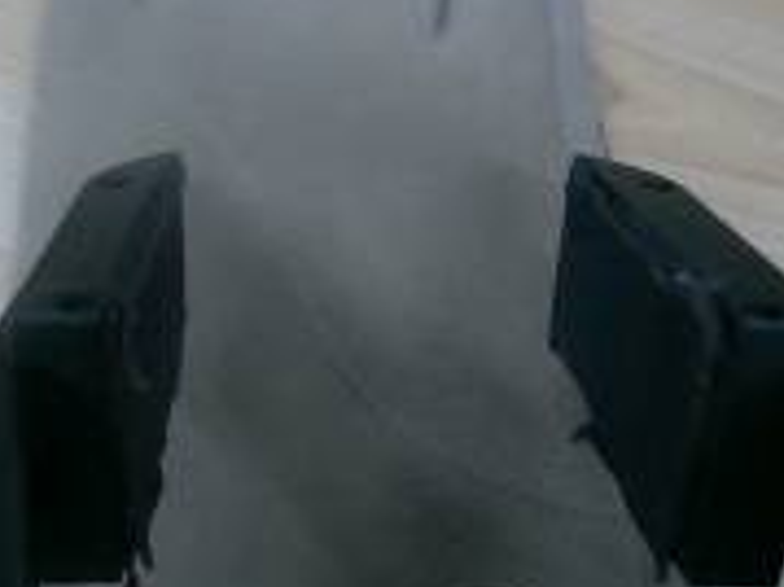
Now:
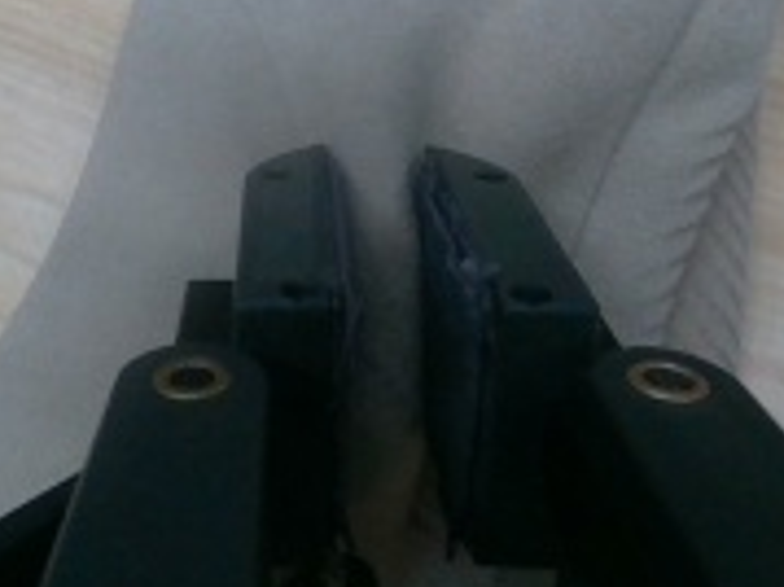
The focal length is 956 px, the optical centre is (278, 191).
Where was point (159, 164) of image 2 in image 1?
out of view
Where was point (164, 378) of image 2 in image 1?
on the gripper
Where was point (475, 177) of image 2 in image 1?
on the gripper
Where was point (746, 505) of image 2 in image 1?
on the gripper
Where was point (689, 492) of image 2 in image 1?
on the gripper
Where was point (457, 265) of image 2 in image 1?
on the gripper
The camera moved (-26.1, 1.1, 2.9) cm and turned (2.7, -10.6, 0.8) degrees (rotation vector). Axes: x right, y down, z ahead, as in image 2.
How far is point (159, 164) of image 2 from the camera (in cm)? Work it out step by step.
Same point in image 1: out of view, so can't triangulate
Estimated depth ~ 13.0 cm
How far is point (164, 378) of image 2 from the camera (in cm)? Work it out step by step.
Same point in image 1: it moves with the camera, so can't triangulate
Estimated depth ~ 7.2 cm
